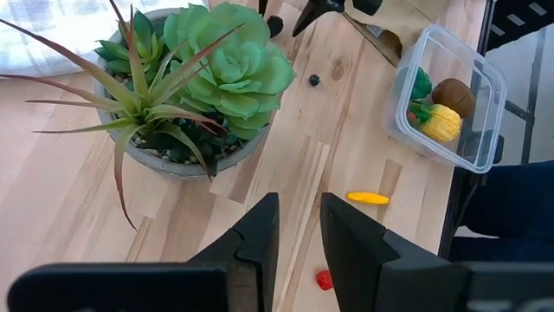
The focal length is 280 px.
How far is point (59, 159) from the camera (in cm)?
28.2
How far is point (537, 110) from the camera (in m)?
1.996
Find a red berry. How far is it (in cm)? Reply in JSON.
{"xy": [324, 281], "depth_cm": 35.8}
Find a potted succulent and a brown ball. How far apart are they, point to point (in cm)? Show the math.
Potted succulent: pixel (193, 74), depth ≈ 14.8 cm
Brown ball: pixel (451, 94), depth ≈ 42.2 cm
Difference across the image ≈ 31.1 cm
Depth difference = 42.2 − 14.8 = 27.4 cm
Distance = √(difference across the image² + depth difference²) = √(31.1² + 27.4²) = 41.4 cm
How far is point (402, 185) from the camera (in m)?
0.422
